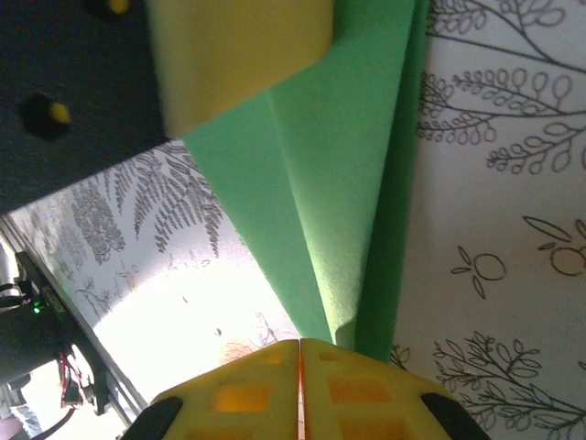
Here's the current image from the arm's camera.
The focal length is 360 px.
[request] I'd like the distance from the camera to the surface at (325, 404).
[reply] Around 6.1 cm.
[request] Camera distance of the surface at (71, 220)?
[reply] Around 24.6 cm.
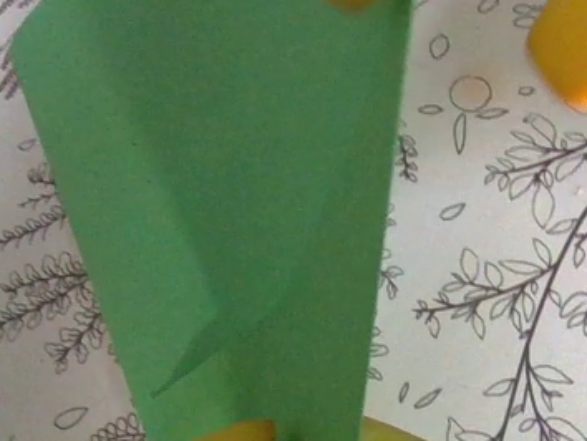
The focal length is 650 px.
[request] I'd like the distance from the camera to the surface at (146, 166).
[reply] Around 12.9 cm.
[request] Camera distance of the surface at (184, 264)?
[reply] Around 12.6 cm.
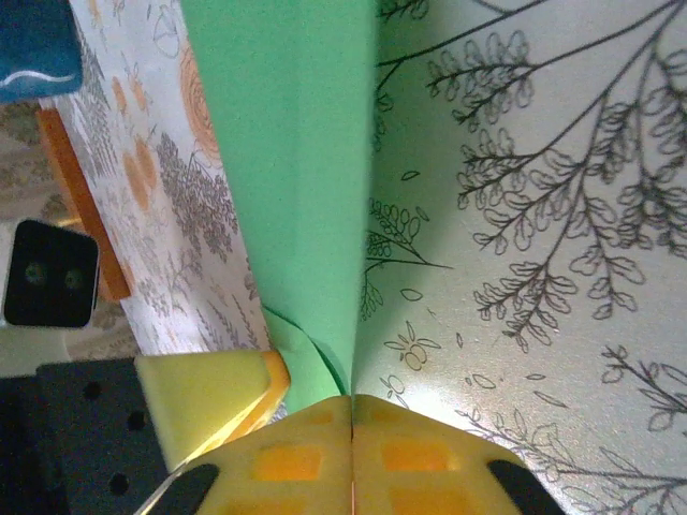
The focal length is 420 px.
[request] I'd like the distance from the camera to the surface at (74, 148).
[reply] Around 42.9 cm.
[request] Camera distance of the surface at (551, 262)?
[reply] Around 6.6 cm.
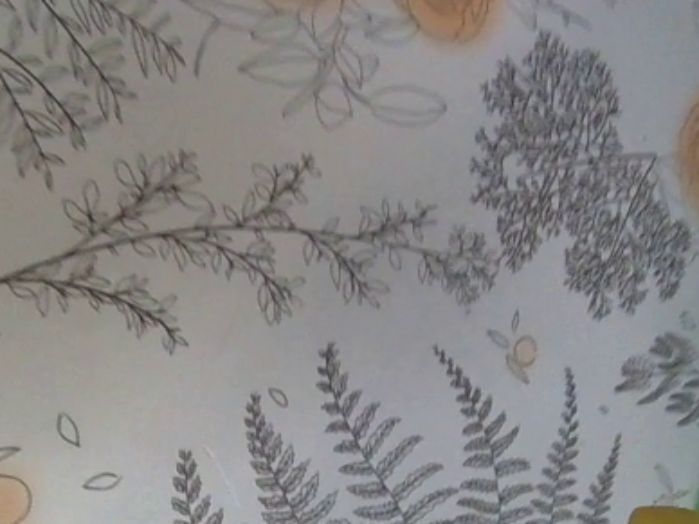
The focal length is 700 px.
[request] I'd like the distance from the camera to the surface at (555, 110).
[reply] Around 18.3 cm.
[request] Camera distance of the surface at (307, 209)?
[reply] Around 14.9 cm.
